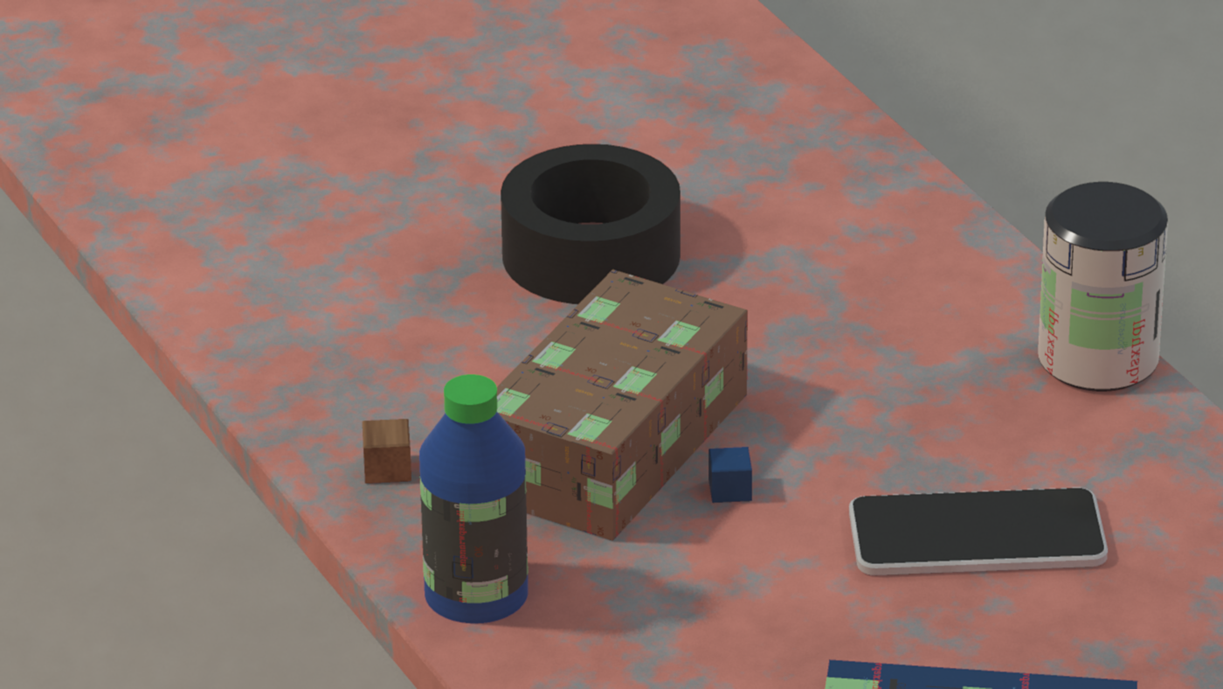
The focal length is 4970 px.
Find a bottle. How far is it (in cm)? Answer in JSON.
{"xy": [473, 508], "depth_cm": 280.4}
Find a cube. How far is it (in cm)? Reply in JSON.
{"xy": [386, 450], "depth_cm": 295.0}
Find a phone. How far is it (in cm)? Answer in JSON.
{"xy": [977, 531], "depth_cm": 290.6}
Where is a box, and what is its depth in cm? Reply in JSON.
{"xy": [622, 399], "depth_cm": 292.2}
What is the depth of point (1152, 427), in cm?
300.5
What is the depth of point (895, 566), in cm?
288.0
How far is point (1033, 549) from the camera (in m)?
2.891
